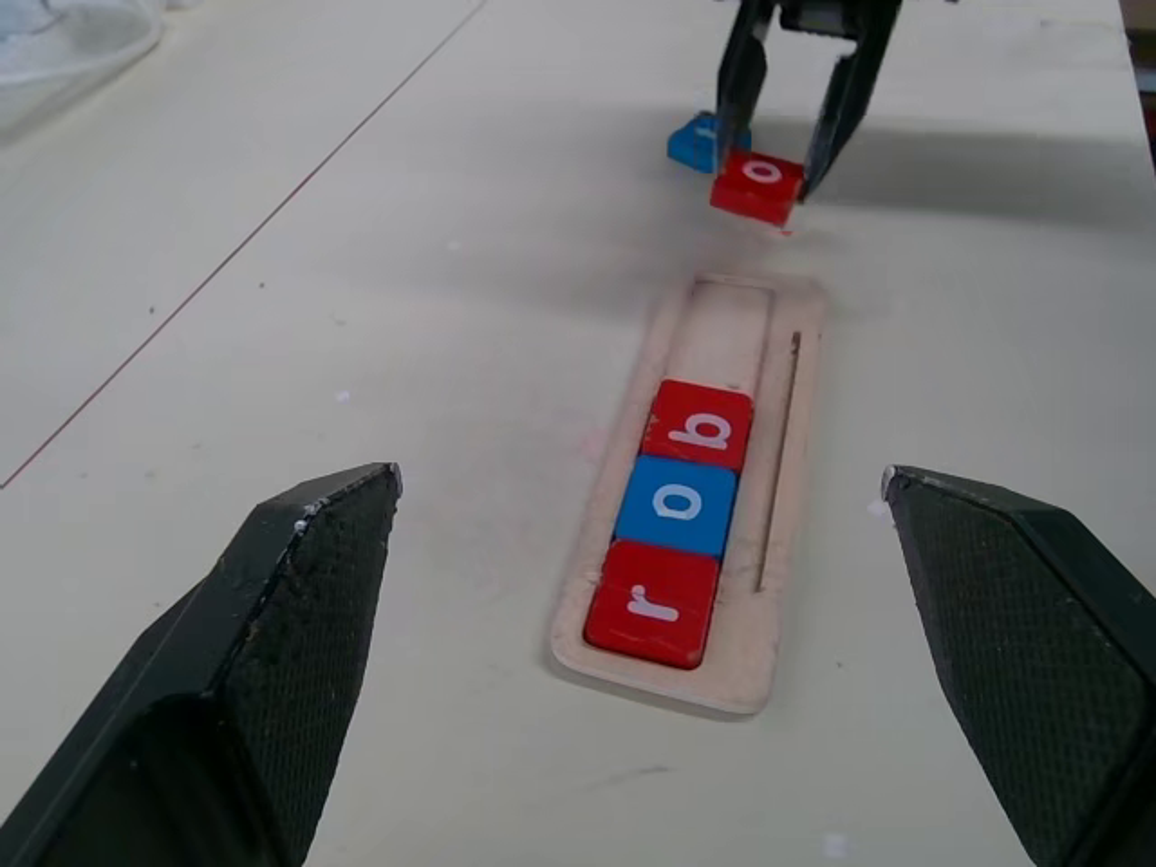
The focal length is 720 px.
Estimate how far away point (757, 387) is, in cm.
23.1
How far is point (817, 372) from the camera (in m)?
0.234
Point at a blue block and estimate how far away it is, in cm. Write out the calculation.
Position in the image: (676, 504)
Edge pixels: (626, 494), (731, 515)
Size in pixels = sqrt((731 - 626)**2 + (515 - 494)**2) = 107 px
Actual size ~ 3.0 cm
Depth = focal length * actual size / size in pixels = 720 * 3.0 / 107 = 20.2 cm
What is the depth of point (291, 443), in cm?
22.9
